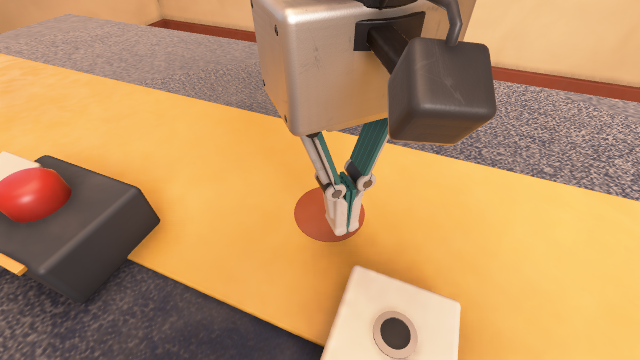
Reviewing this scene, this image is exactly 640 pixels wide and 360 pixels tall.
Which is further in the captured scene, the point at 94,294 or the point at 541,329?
the point at 94,294

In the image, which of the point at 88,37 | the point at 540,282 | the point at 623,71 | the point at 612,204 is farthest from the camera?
the point at 623,71

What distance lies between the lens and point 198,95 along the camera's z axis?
0.527m

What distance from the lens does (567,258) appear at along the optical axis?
0.928 feet

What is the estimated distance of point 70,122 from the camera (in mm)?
455

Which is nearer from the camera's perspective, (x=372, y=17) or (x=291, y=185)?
(x=372, y=17)

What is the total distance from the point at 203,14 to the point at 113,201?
3012 mm

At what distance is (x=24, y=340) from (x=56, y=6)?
9.314 ft

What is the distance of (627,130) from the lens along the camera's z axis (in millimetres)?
444

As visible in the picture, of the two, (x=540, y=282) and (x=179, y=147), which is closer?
(x=540, y=282)

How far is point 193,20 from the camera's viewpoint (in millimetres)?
2762

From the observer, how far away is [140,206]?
0.939 ft

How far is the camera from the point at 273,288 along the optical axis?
0.263m

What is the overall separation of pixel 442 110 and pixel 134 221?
30.7 centimetres

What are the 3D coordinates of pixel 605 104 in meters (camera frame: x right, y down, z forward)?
(0.495, -0.131, 0.497)

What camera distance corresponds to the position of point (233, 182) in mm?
359

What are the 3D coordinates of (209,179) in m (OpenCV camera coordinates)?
(-0.140, -0.001, 0.363)

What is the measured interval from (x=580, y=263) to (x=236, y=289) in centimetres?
33.1

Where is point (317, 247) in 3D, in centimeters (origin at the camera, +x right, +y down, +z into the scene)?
(-0.3, 6.9, 29.3)

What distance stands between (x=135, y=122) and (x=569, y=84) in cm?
251.5

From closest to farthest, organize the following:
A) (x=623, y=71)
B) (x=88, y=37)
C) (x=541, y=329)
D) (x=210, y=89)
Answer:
(x=541, y=329) < (x=210, y=89) < (x=88, y=37) < (x=623, y=71)

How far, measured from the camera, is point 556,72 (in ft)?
6.388

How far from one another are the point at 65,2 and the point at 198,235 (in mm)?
2869
